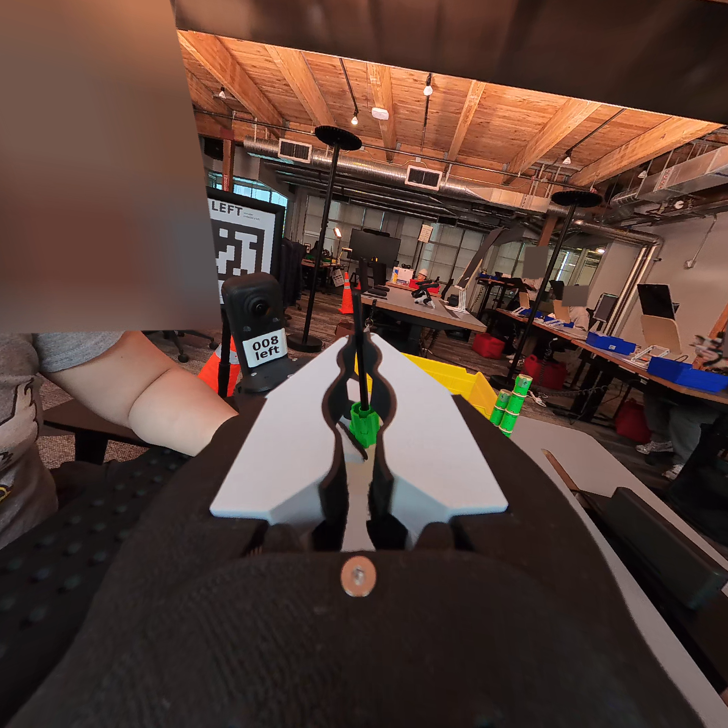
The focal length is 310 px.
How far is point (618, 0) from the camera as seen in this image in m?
2.011

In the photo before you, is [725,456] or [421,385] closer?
[421,385]

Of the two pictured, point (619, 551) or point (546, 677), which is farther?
point (619, 551)

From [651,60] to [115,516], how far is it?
357.9 centimetres

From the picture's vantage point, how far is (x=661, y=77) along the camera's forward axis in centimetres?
209.4

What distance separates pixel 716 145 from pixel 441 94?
364.6 centimetres

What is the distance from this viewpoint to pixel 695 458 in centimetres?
181.8

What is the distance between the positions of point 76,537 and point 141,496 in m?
0.054

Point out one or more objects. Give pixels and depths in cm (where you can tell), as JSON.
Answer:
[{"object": "green stacked column", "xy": [510, 402], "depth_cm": 39.8}, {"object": "rod", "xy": [363, 382]}]

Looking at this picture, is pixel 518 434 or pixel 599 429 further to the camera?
pixel 599 429

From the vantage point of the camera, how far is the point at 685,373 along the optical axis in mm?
1667

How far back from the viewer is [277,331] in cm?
27.5

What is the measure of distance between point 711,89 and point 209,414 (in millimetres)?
3615

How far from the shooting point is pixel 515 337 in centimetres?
460.8

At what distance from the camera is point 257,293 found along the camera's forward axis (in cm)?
24.5

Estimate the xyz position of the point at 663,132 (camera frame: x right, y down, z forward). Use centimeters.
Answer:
(383.4, -296.6, 390.7)

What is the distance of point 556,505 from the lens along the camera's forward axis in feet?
0.212

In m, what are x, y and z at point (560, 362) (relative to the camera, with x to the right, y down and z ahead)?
(2.427, -0.016, 3.763)
